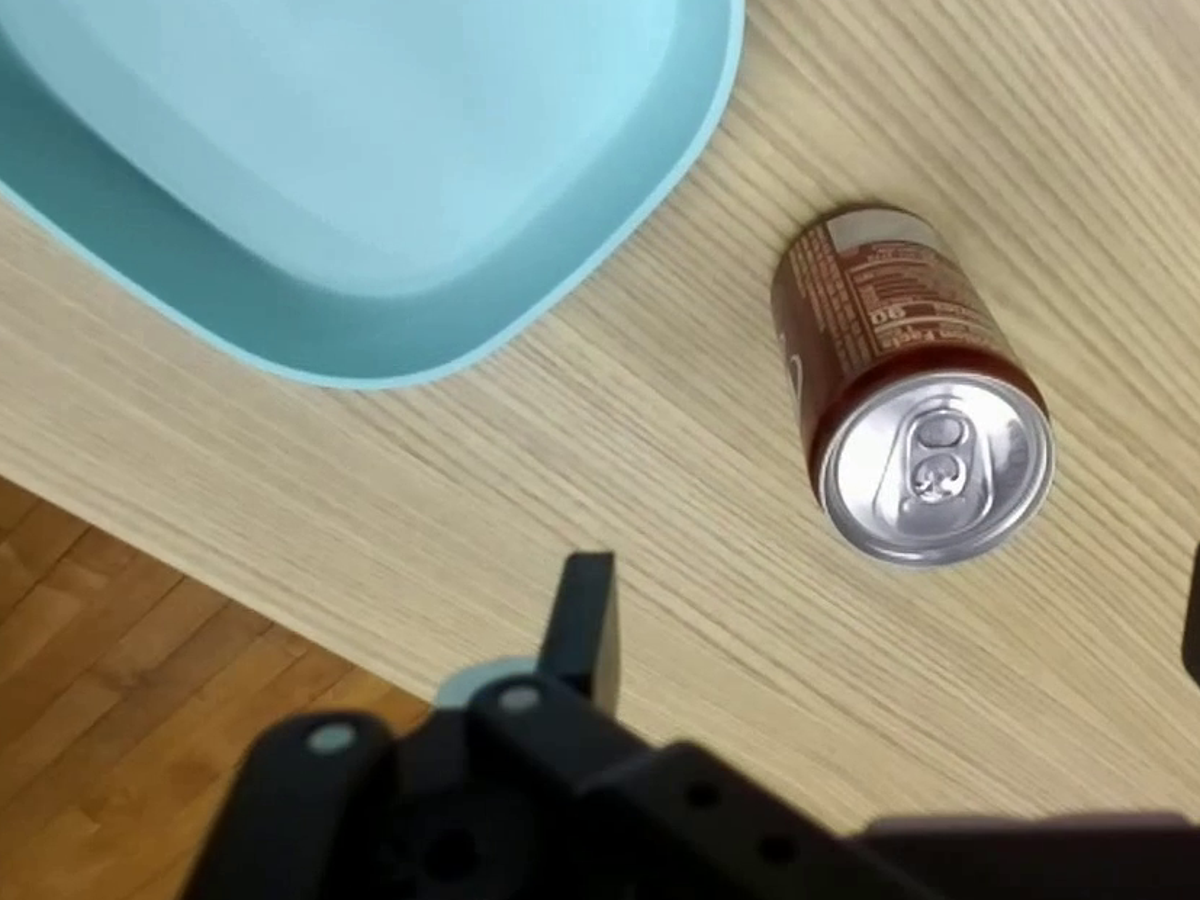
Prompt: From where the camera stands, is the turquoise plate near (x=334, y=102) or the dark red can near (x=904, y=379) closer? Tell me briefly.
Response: The dark red can is nearer the lens.

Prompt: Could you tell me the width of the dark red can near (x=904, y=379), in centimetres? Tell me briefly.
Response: I'd put it at 5.3 centimeters.

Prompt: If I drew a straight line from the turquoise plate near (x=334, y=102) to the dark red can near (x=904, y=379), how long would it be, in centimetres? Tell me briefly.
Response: Roughly 17.2 centimeters.

